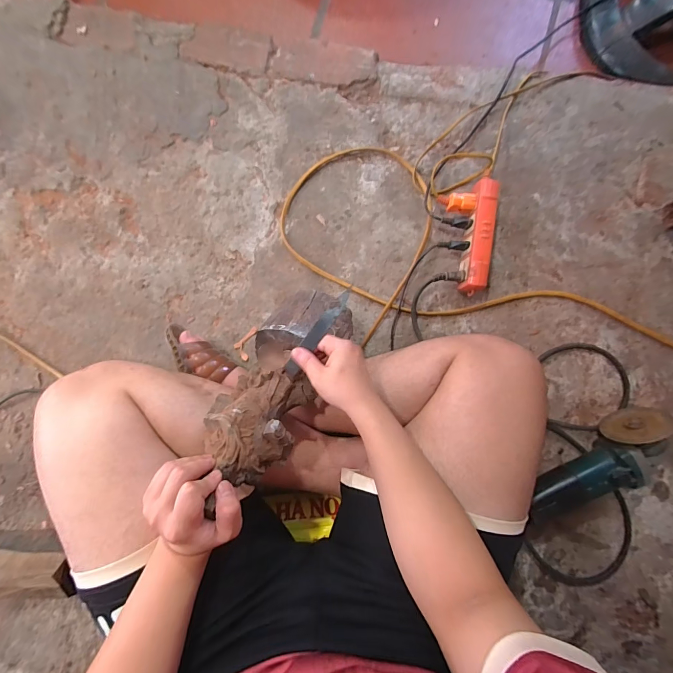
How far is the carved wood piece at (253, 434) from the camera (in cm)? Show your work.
Edge pixels: (215, 468), (309, 382)
Actual size across the line of sight ~ 16.0 cm
Apparent size = sqrt((309 - 215)**2 + (468 - 382)**2) = 127 px
Focal length ~ 340 px
Depth = focal length * actual size / apparent size = 340 * 16.0 / 127 = 42.8 cm
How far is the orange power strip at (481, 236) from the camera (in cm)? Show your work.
Edge pixels: (487, 177), (471, 295)
Actual size across the line of sight ~ 21.5 cm
Apparent size = sqrt((487 - 471)**2 + (295 - 177)**2) = 119 px
Depth = focal length * actual size / apparent size = 340 * 21.5 / 119 = 61.4 cm
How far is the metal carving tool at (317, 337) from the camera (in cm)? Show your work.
Edge pixels: (348, 291), (287, 376)
Actual size across the line of sight ~ 13.4 cm
Apparent size = sqrt((348 - 287)**2 + (376 - 291)**2) = 105 px
Depth = focal length * actual size / apparent size = 340 * 13.4 / 105 = 43.4 cm
